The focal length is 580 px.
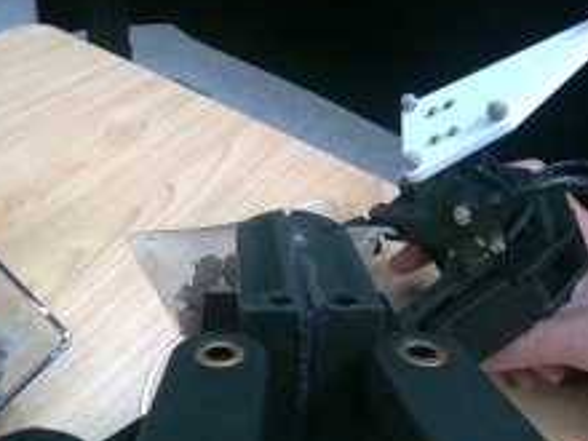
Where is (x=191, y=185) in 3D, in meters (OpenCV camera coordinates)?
(-0.069, -0.023, 0.378)

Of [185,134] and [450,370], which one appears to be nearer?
[450,370]

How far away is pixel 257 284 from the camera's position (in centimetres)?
9.0

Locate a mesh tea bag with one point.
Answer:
(196, 279)

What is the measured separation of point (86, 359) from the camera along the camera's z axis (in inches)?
10.50

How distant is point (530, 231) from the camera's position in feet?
0.78

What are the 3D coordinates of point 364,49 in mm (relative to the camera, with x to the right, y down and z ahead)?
(138, -343, 1199)

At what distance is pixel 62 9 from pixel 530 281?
4.374ft

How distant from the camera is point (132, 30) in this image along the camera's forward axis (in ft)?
4.89

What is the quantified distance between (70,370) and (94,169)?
15.6 centimetres

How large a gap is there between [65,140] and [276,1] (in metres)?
0.97

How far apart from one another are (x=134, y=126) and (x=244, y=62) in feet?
3.65

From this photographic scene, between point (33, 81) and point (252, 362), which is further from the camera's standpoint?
point (33, 81)

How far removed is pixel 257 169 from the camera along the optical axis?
1.328 ft

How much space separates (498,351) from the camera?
0.26 meters

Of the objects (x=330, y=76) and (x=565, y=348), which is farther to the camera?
(x=330, y=76)

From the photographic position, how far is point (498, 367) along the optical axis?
10.53 inches

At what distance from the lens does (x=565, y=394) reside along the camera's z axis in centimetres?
30.4
